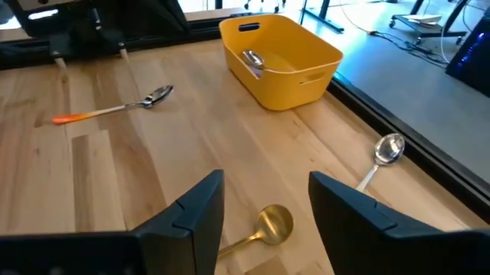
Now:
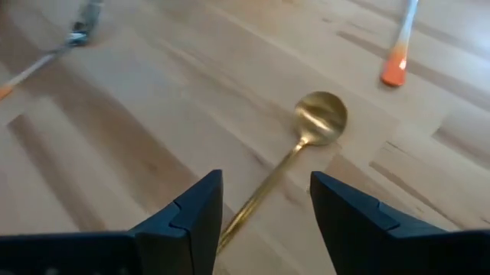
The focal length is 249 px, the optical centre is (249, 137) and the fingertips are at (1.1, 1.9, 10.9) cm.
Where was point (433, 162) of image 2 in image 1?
out of view
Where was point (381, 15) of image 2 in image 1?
[348, 171]
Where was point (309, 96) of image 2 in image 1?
[273, 206]
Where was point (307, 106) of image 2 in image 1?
[269, 213]
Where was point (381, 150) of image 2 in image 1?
[310, 266]
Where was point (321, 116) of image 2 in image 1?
[275, 223]
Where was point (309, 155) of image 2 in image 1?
[257, 247]
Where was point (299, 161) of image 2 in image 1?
[248, 248]
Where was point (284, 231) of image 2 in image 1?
out of view
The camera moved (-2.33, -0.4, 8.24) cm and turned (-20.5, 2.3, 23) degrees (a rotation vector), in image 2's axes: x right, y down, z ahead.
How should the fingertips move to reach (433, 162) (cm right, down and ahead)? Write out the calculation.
Same point in image 1: out of view, so can't triangulate
Depth by eye ≈ 17.2 cm
Right of the camera ≈ 12.9 cm
Down from the camera ≈ 1.7 cm
Offset = (right, down, depth) - fingertips = (12.9, 1.7, 17.2) - (1.1, 1.9, 10.9) = (11.8, -0.2, 6.3) cm
Between the fingers? no
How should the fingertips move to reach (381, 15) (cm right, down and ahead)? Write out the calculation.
Same point in image 1: (348, 171)
Lens distortion: small
Without the rotation = (348, 171) rotated by (20.5, -2.3, -23) degrees = (328, 42)
Disparity in x = 328 - 381 = -53 px
Pixels from centre = 328 - 249 = 79 px
Depth = (focal length · move right - pixels from centre · move ahead) / disparity = (249 · (-2.33) - 79 · 8.24) / (-53) = (-580.17 - 650.96) / (-53) = -1231.13 / (-53) = 23.2 cm
Right of the camera ≈ 12.5 cm
Down from the camera ≈ -11.6 cm
Offset = (right, down, depth) - fingertips = (12.5, -11.6, 23.2) - (1.1, 1.9, 10.9) = (11.4, -13.5, 12.3) cm
Between the fingers? no
